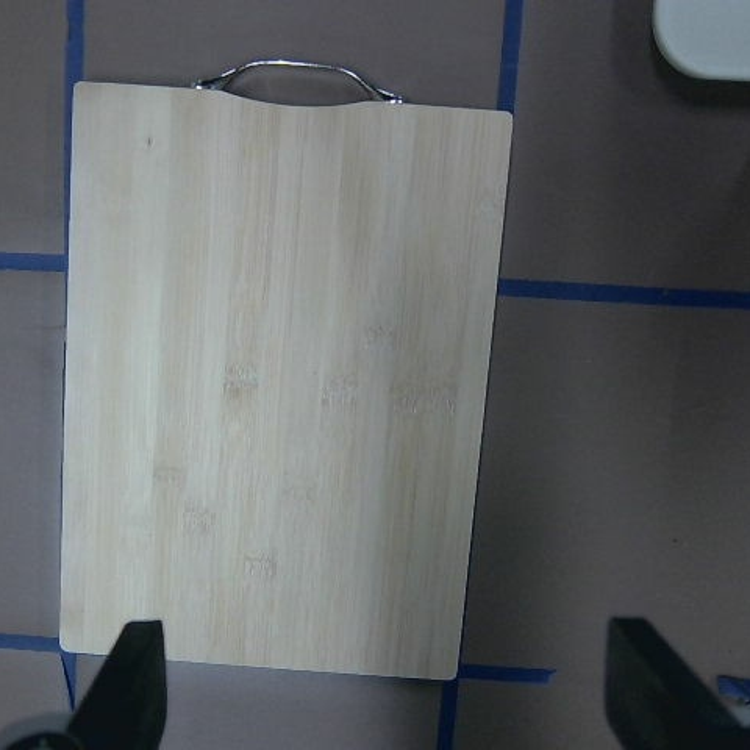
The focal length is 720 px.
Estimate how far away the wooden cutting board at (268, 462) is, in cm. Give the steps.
Real size ~ 32.7 cm
Edges: (254, 664), (293, 106)
Apparent size = sqrt((293 - 254)**2 + (664 - 106)**2) = 559 px
Distance = focal length * real size / apparent size = 720 * 32.7 / 559 = 42.1 cm
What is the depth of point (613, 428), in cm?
42.7
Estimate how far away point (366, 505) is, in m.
0.428
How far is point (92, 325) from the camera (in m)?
0.416
